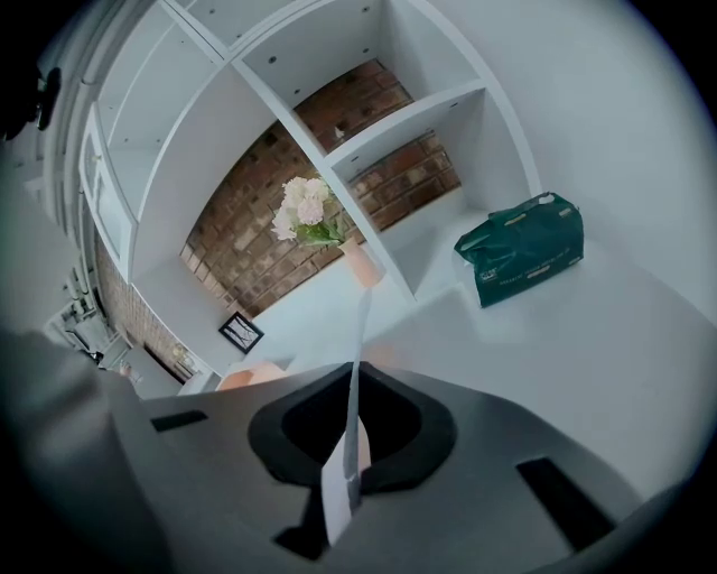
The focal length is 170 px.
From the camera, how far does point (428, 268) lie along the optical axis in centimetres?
33.3

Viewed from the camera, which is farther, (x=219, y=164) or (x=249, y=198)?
(x=249, y=198)

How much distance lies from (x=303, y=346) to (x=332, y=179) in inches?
14.49

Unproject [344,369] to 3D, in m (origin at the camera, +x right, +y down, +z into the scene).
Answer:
(-0.009, 0.053, 0.097)

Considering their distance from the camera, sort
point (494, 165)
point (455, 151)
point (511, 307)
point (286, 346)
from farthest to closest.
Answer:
point (286, 346)
point (455, 151)
point (494, 165)
point (511, 307)

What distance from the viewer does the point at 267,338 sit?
24.00 inches

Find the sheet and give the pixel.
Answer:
[362, 325]

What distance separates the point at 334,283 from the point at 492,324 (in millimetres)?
431

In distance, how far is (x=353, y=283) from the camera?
50.7cm

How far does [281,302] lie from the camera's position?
586 millimetres

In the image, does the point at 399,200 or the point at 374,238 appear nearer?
the point at 374,238

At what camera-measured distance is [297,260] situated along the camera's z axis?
0.590 meters

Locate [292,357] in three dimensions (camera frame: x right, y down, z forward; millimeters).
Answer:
(-164, 184, 385)

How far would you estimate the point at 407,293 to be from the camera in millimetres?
280

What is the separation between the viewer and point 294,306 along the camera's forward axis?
585 mm

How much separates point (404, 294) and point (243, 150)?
566 millimetres

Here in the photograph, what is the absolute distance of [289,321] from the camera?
602 mm

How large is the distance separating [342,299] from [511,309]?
0.384 metres
